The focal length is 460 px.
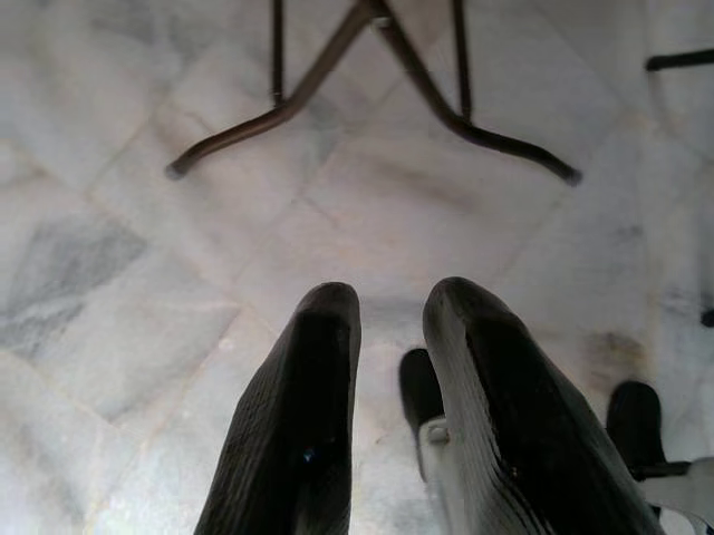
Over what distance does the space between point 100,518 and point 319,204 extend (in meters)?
0.551

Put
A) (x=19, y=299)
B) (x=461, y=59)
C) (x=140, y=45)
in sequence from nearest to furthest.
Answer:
(x=461, y=59) → (x=19, y=299) → (x=140, y=45)

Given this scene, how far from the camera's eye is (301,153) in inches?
28.90

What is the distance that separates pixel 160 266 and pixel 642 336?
74.0 cm

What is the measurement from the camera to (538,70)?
821 mm

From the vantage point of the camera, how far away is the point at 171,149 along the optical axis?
29.82 inches

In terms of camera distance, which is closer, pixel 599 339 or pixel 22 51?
pixel 599 339

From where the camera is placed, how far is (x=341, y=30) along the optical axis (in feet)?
1.365

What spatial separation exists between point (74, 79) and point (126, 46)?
0.111m

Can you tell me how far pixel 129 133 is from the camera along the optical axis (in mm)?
777

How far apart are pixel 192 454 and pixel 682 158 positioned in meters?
0.926

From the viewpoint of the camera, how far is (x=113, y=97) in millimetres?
804

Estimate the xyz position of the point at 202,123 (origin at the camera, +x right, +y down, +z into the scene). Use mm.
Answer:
(-266, -248, 769)

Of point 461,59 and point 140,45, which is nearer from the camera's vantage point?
point 461,59

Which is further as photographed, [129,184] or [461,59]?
[129,184]

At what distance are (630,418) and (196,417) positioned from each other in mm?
623

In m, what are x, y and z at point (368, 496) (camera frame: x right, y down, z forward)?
(0.013, 0.322, 0.644)

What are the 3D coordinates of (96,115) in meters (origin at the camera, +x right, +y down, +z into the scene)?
(-0.461, -0.271, 0.796)

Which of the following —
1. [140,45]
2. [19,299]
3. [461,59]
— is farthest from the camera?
[140,45]

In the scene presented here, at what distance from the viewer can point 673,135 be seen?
79.3 cm

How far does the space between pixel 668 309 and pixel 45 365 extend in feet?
3.096

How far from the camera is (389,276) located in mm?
696

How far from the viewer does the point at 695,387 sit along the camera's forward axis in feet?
2.195
